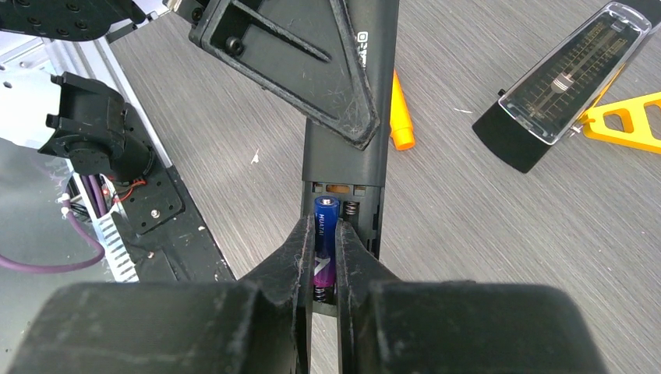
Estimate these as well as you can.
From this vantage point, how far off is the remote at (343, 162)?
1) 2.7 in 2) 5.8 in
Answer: 2
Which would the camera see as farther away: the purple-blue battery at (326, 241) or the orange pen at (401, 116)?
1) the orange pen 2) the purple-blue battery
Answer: 1
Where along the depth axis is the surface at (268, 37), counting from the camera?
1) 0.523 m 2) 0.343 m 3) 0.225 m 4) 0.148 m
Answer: 4
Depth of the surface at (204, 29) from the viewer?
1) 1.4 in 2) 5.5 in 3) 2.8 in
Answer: 2
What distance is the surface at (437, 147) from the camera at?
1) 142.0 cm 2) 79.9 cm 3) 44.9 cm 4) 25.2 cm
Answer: 3
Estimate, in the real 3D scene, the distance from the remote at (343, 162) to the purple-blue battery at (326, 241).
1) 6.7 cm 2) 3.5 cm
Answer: 2
